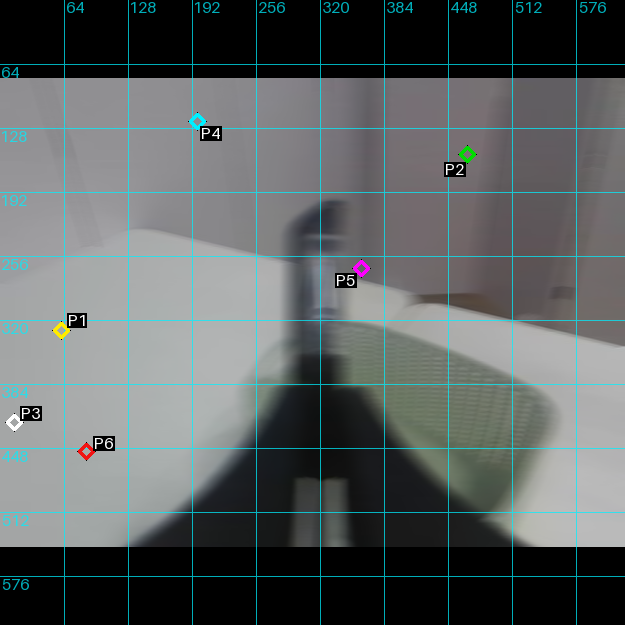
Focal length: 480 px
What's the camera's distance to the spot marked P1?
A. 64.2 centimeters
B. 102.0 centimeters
A. 64.2 centimeters

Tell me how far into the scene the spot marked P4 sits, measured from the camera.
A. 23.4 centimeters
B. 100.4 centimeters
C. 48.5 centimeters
B. 100.4 centimeters

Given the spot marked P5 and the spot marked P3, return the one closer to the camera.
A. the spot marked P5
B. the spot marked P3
B. the spot marked P3

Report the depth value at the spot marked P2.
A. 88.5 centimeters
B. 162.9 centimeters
B. 162.9 centimeters

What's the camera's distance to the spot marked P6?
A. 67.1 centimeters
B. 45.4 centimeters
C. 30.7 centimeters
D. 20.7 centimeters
B. 45.4 centimeters

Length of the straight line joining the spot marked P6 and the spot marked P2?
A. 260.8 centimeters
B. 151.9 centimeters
B. 151.9 centimeters

